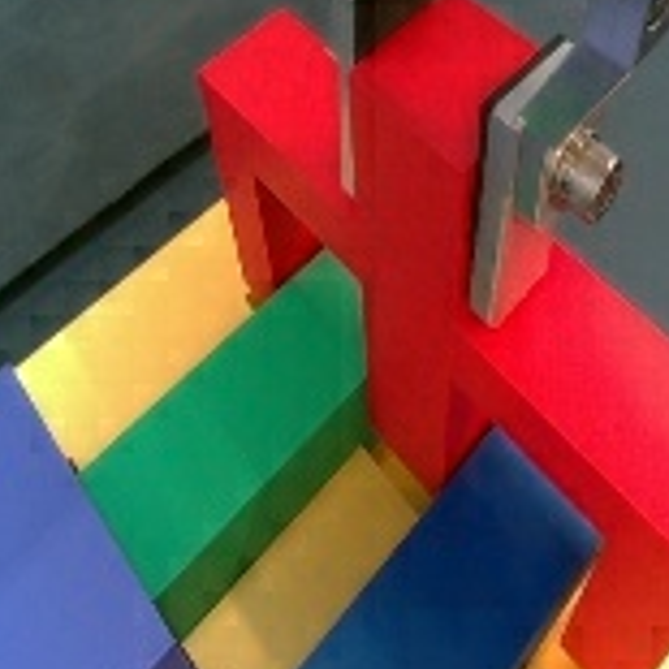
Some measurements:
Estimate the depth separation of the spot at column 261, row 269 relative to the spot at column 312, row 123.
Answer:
roughly 5.2 cm
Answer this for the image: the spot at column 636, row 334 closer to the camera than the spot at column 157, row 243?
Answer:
yep
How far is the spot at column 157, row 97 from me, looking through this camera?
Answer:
roughly 34.4 cm
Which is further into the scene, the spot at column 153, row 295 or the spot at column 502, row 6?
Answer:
the spot at column 502, row 6
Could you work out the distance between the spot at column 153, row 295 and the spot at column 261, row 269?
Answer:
roughly 5.0 cm
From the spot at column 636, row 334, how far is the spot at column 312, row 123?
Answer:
roughly 8.7 cm
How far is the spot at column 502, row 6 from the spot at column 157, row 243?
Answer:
roughly 23.4 cm
